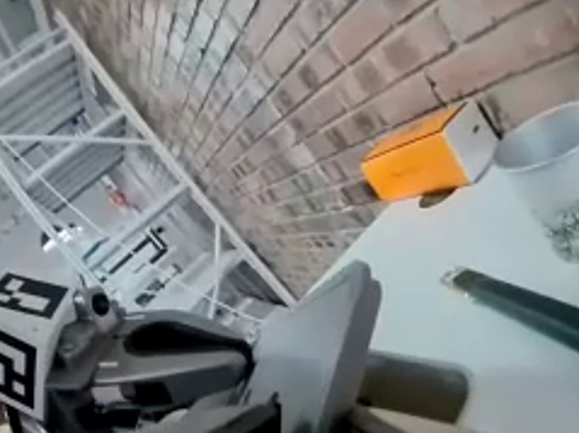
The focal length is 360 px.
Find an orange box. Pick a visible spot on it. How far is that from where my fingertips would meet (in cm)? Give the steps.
Where the fingertips would meet: at (296, 403), depth ≈ 10.7 cm
Orange box: at (425, 163), depth ≈ 42.9 cm
Ahead = object depth − fingertip depth = 42.9 − 10.7 = 32.2 cm
Right of the fingertips ≈ 13.6 cm
Down from the fingertips ≈ -13.6 cm
Straight-line distance = √(ahead² + right² + down²) = √(32.2² + 13.6² + (-13.6)²) = 37.5 cm
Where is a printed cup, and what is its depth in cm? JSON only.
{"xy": [577, 187], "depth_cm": 17.3}
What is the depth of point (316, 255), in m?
1.187
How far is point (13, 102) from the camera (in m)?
1.339
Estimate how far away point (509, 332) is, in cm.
20.8
